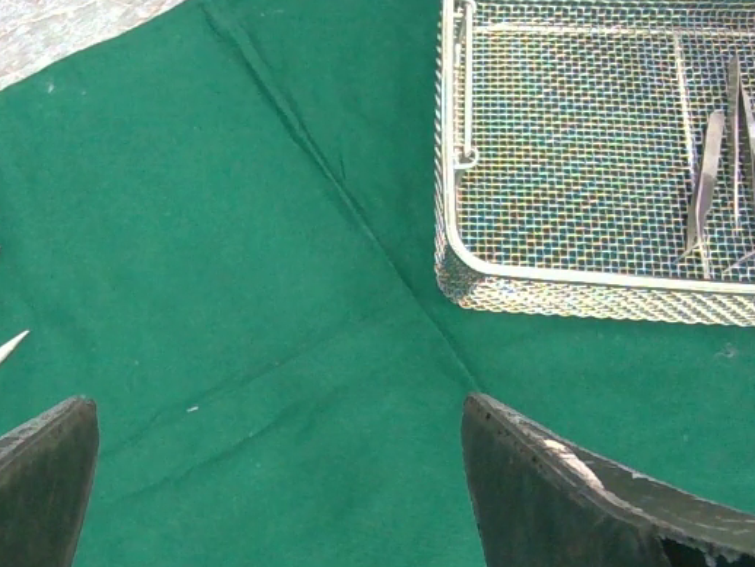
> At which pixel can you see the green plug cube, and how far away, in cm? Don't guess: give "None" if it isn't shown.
None
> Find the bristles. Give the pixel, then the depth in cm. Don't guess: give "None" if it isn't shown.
None
> gripper pushed 28 cm where it points... still short of the bare drape at pixel (277, 419)? Write 1 for yes and 0 for no. Don't guess: give "None" if it isn't shown.
0
